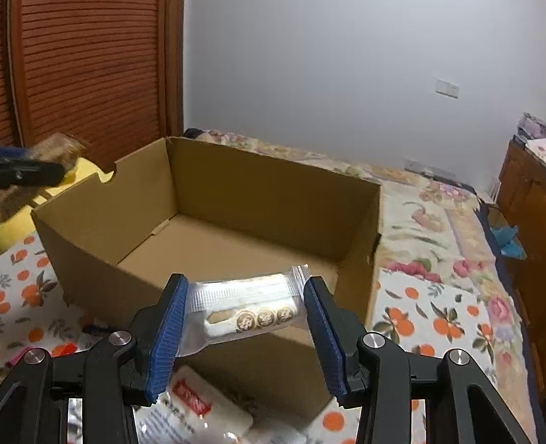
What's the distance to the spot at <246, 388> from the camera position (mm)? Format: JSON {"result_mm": 225}
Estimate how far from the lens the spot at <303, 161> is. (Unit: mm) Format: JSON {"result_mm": 1371}
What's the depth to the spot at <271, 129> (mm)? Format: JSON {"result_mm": 2184}
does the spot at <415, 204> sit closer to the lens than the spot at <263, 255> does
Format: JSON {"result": false}
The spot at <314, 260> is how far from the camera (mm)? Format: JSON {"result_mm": 406}
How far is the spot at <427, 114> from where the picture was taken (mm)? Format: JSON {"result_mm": 1765}
